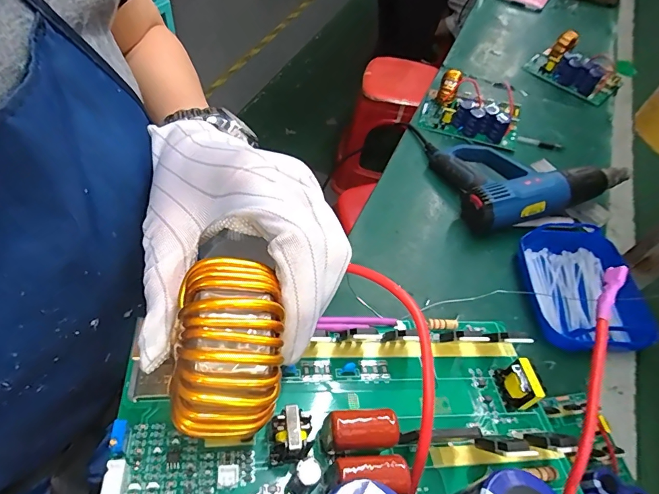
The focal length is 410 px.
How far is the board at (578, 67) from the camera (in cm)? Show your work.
Opposite edges: (547, 48), (609, 97)
Actual span ≈ 19.1 cm
Span in the image = √((609 − 547)² + (97 − 48)²) = 79 px
Distance from the camera = focal length × actual span ÷ span in the image = 410 × 19.1 ÷ 79 = 99.1 cm
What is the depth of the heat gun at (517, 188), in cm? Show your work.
Opposite edges: (429, 152), (621, 181)
Actual span ≈ 34.4 cm
Span in the image = √((621 − 429)² + (181 − 152)²) = 194 px
Distance from the camera = focal length × actual span ÷ span in the image = 410 × 34.4 ÷ 194 = 72.7 cm
